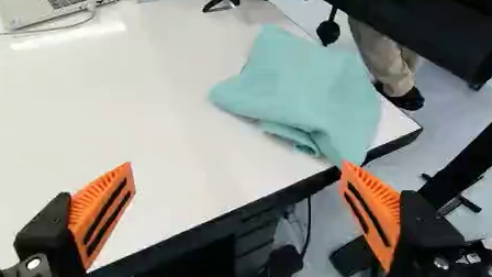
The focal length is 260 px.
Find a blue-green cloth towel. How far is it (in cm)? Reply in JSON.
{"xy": [309, 95], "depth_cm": 36.6}
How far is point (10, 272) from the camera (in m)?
0.106
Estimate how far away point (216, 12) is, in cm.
56.7
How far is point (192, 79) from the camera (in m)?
0.413
